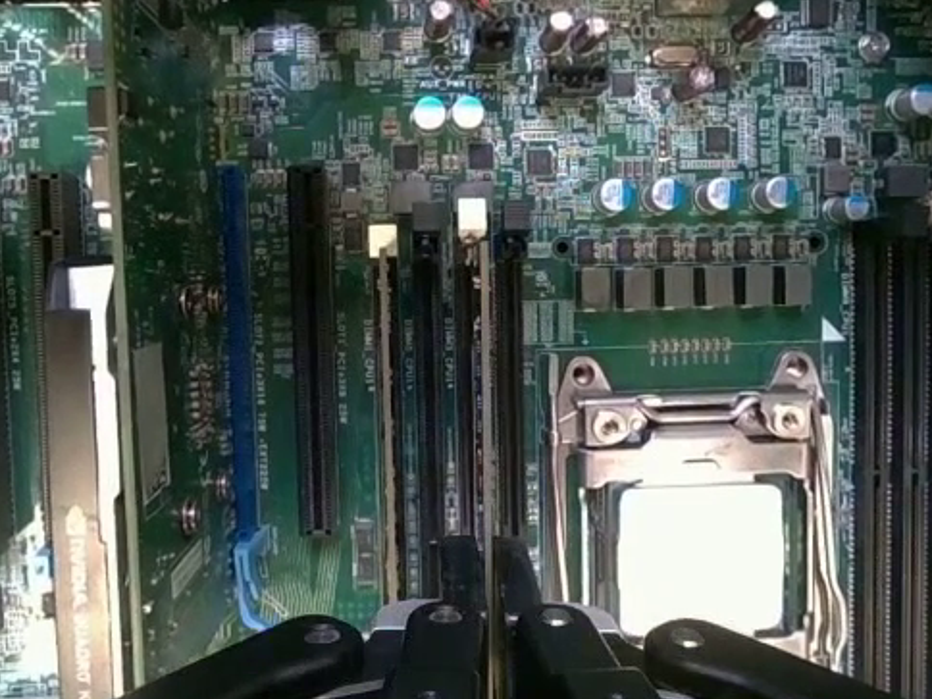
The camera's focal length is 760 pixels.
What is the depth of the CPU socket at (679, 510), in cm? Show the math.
True span ≈ 7.4 cm
Edges: (548, 514), (835, 506)
Span in the image = √((835 - 548)² + (514 - 506)²) = 287 px
Depth = focal length · true span / span in the image = 760 · 7.4 / 287 = 19.6 cm
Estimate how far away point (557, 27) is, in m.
0.178
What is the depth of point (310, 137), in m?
0.188
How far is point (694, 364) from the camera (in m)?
0.194
